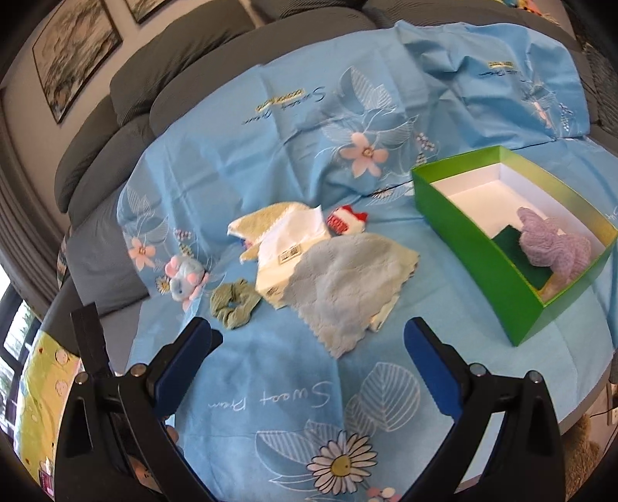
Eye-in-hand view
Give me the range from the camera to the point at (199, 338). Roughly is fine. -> approx. 9 cm
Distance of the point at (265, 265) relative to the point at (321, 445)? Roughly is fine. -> approx. 25 cm
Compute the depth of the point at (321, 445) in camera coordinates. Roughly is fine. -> approx. 17 cm
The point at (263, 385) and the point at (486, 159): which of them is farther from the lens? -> the point at (486, 159)
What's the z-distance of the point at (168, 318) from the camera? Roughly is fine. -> approx. 47 cm
